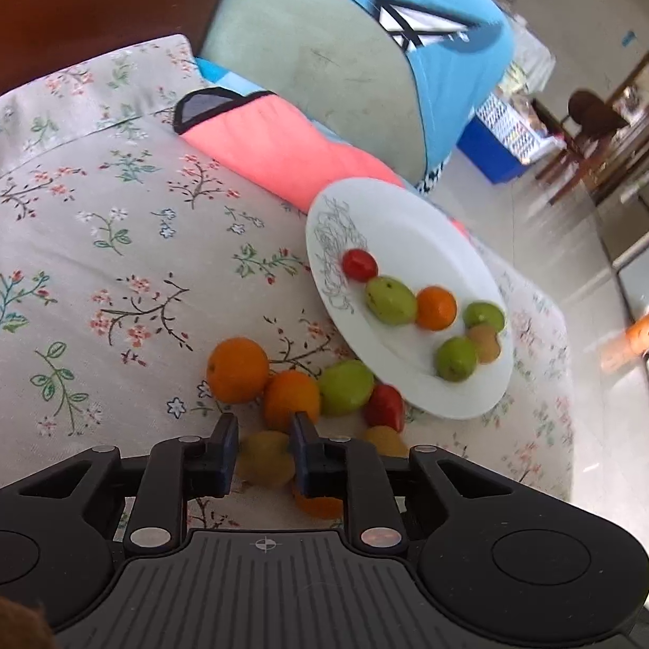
Between the orange located at x=238, y=364 and the red cherry tomato located at x=359, y=264, which has the smaller pixel column number, counting from the image's left edge: the orange located at x=238, y=364 or the red cherry tomato located at x=359, y=264?

the orange

Turn this picture upside down. Is the red cherry tomato located at x=359, y=264 then on the left or right of the orange located at x=238, y=364?

left

